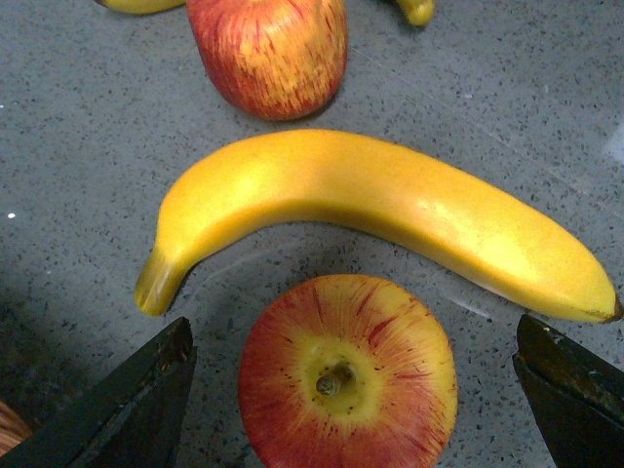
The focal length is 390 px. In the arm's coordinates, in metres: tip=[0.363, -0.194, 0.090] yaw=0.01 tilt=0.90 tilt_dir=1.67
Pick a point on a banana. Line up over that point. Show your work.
Banana: at (373, 185)
Spot straight below the gripper: (346, 326)
Offset right in the image ≈ 0.012 m
Offset up in the image ≈ 0.058 m
Image right, in the arm's axes = (cos(yaw), sin(yaw)) = (cos(0.01), sin(0.01)) = (1.000, 0.010)
Image up, in the arm's axes = (-sin(yaw), cos(yaw)) = (-0.010, 1.000)
Move = offset right * image right + offset up * image up = 0.012 * (1.000, 0.010) + 0.058 * (-0.010, 1.000) = (0.011, 0.058) m
New position = tip + move = (0.363, -0.194) + (0.011, 0.058) = (0.374, -0.136) m
Length of the move = sqrt(0.011^2 + 0.058^2) = 0.059 m
Already lined up (within 0.02 m)? 0.059 >= 0.02, so no
